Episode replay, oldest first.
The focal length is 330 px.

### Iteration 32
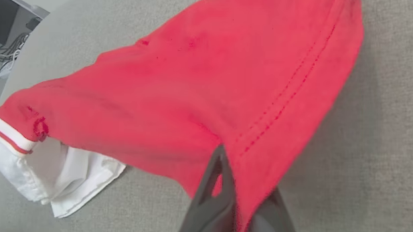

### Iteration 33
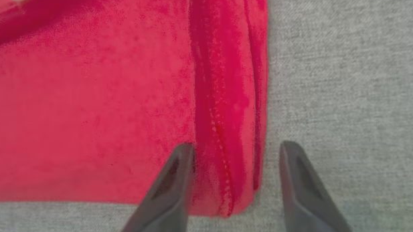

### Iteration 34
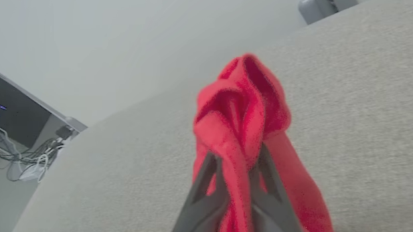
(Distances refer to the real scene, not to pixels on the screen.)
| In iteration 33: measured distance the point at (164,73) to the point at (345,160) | 7.7 centimetres. |
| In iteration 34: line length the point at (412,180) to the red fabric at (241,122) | 16.2 centimetres. |
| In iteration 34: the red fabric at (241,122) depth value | 9.2 centimetres. |
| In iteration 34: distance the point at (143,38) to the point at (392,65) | 71.8 centimetres. |
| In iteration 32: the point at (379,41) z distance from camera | 18.4 centimetres. |
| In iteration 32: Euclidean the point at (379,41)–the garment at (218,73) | 9.5 centimetres. |
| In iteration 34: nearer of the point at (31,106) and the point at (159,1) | The point at (159,1). |
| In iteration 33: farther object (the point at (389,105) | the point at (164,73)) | The point at (164,73). |
